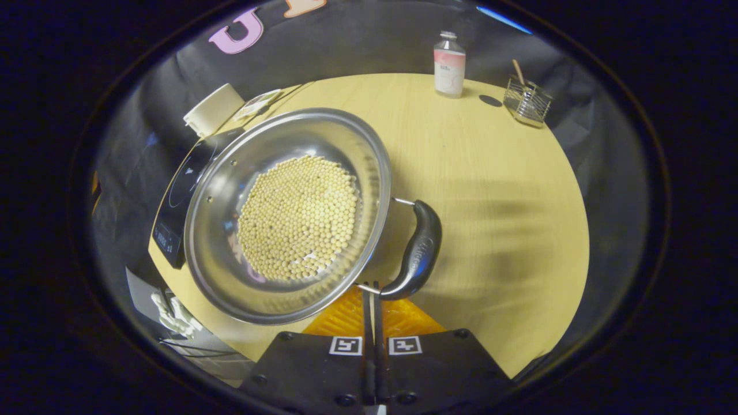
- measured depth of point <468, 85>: 32.9 centimeters
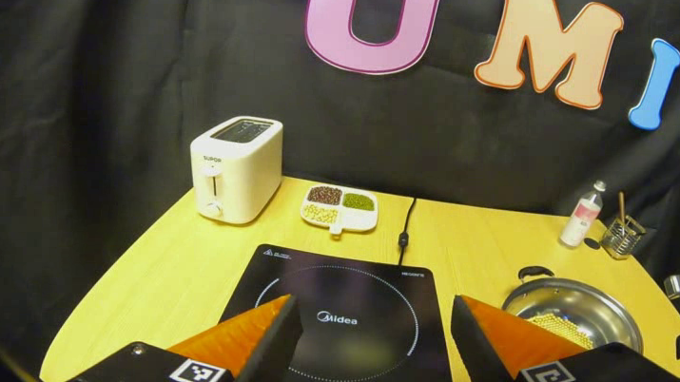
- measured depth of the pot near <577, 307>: 34.6 centimeters
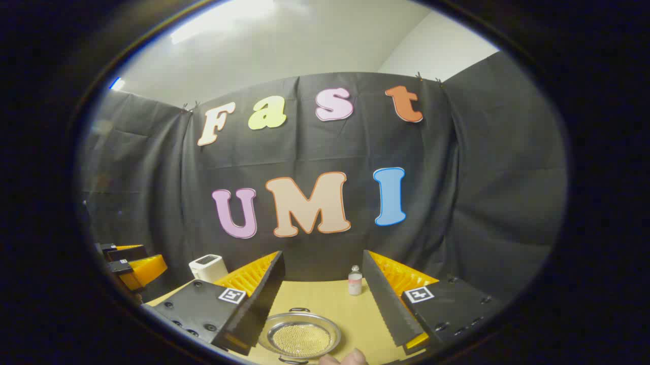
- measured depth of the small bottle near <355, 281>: 59.1 centimeters
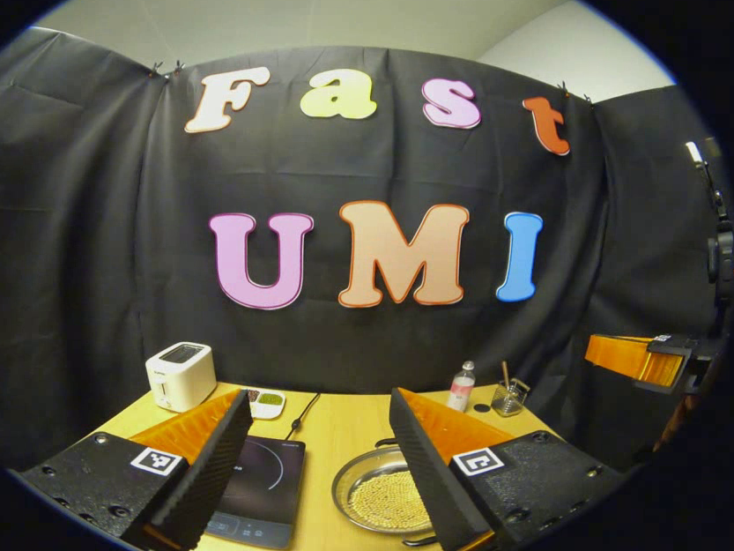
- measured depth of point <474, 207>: 73.7 centimeters
